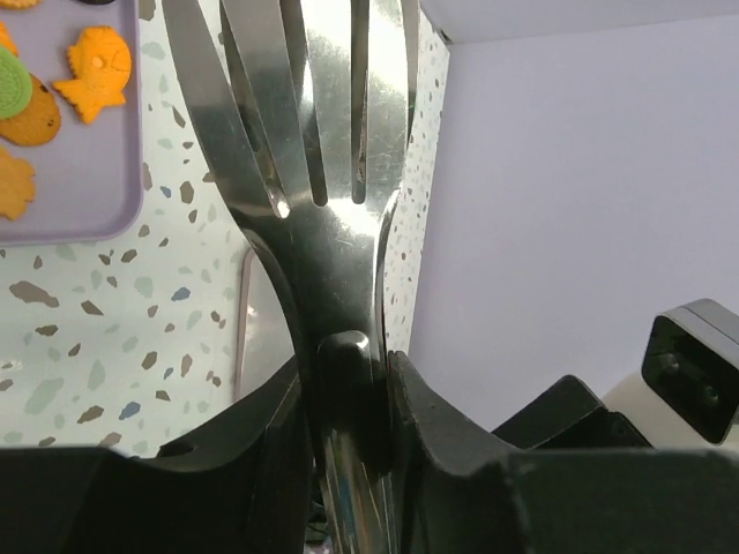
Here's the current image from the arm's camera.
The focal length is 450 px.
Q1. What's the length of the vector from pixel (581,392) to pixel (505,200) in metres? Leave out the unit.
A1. 0.700

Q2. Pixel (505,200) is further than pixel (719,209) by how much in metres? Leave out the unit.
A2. 0.156

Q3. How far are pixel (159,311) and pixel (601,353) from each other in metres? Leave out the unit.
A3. 0.697

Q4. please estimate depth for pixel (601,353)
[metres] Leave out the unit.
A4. 0.769

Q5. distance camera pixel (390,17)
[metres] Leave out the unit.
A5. 0.092

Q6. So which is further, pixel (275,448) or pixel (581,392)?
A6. pixel (581,392)

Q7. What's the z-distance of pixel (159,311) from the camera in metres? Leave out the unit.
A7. 0.376

